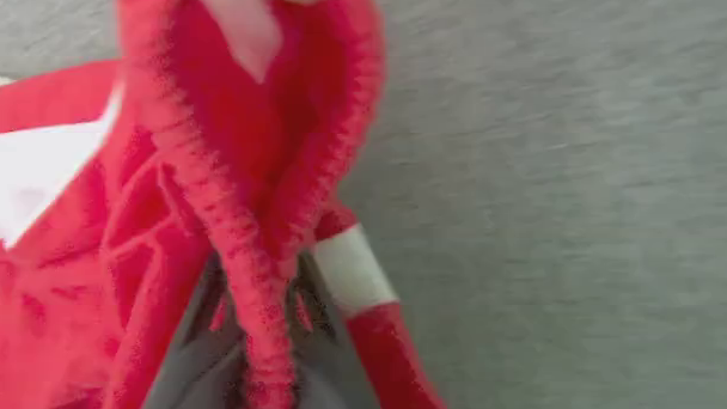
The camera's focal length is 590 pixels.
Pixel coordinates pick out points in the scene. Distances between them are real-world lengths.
Question: What's the distance between point <439, 305> and point <640, 49>?
Answer: Somewhere around 0.066m.

Question: Camera-to-point <439, 305> range?
Answer: I'd say 0.139m.

Question: Tell me the distance between the camera and point <640, 49>.
Answer: Its depth is about 0.117m.

Question: I want to know how far point <713, 98> is from the camera.
Answer: 0.113m, roughly.

Question: What's the depth to point <472, 78>?
Answer: I'd say 0.129m.

